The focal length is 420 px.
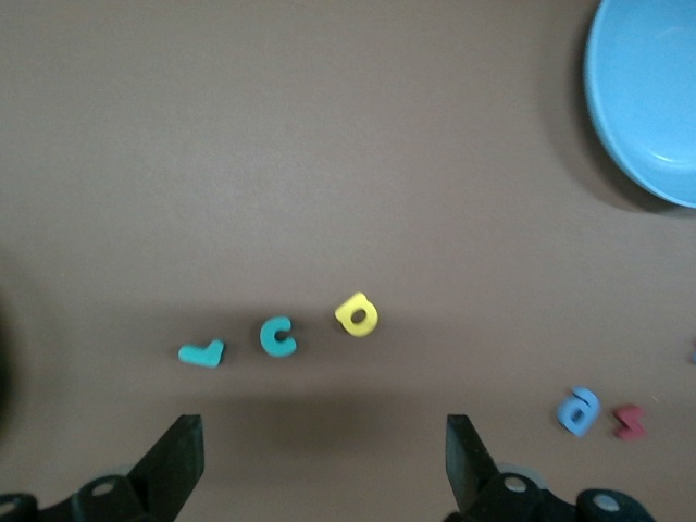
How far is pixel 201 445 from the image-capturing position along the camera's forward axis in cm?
15.1

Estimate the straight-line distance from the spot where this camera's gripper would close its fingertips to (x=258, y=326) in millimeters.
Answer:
126

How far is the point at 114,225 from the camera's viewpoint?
0.261m

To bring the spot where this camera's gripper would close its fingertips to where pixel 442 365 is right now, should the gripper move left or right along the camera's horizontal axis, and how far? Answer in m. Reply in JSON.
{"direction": "right", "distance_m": 0.075}

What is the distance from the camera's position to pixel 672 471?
1.106 ft

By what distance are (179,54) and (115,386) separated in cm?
21.3

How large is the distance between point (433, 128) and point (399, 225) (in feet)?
0.239

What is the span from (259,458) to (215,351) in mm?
79

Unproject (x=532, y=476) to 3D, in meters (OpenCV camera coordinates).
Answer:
(0.136, 0.159, 0.314)

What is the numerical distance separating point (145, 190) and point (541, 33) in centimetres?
30.1

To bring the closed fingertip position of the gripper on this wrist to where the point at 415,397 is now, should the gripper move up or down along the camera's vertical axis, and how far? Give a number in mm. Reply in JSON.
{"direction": "down", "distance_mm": 31}

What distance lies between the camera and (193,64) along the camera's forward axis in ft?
0.875

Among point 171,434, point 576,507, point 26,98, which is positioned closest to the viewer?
point 576,507

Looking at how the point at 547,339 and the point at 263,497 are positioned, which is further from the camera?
the point at 547,339

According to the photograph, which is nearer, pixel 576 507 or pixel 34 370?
pixel 576 507

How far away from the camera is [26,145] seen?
25.1 cm

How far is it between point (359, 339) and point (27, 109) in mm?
250

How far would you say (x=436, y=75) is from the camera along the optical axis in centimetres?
29.6

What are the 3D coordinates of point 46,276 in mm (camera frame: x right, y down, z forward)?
(-186, 7, 254)

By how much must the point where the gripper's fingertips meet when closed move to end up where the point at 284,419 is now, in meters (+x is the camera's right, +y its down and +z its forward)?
(-0.035, 0.041, 0.118)

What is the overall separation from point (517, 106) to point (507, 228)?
3.56 inches

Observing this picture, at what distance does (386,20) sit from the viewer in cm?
28.8

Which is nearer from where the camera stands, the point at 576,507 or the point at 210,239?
the point at 576,507

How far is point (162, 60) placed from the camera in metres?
0.264

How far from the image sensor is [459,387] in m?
0.304

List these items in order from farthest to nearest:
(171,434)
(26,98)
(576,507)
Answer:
(26,98), (171,434), (576,507)

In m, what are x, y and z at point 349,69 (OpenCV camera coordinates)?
(-0.001, -0.133, 0.285)
